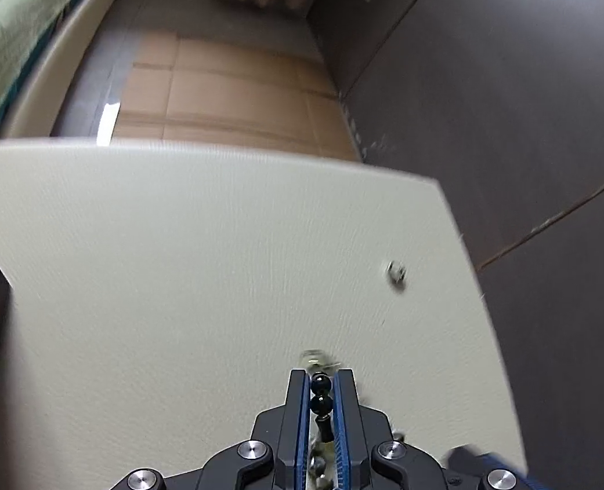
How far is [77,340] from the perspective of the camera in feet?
0.447

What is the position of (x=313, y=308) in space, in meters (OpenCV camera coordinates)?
(0.006, 0.035, 0.195)

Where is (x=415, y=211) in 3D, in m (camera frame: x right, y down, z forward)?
(0.089, -0.028, 0.272)

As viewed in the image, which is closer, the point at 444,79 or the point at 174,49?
the point at 444,79

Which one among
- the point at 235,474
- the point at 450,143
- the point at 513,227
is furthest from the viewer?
the point at 450,143

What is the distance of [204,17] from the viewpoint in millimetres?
1125

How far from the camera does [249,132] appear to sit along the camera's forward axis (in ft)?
2.917

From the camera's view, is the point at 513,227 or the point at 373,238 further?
the point at 513,227

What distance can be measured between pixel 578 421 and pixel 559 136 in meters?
0.482

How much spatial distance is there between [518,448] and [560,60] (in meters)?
0.637

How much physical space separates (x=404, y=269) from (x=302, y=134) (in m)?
0.809

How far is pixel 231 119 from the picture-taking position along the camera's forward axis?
0.893 metres

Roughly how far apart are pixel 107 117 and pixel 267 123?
426mm

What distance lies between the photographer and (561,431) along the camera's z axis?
41.7 centimetres

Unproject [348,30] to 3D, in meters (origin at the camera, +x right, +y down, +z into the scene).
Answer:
(0.155, -0.772, 1.104)

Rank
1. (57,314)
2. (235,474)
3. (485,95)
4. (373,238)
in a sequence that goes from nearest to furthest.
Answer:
(235,474) → (57,314) → (373,238) → (485,95)

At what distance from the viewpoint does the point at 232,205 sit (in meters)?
0.207

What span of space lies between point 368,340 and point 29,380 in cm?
18.0

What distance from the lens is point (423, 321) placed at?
0.724 feet

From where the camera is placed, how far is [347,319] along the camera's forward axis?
20.0 centimetres

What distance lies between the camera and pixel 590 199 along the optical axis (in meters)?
0.431

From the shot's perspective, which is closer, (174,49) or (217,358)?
(217,358)

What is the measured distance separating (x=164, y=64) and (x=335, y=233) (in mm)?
970
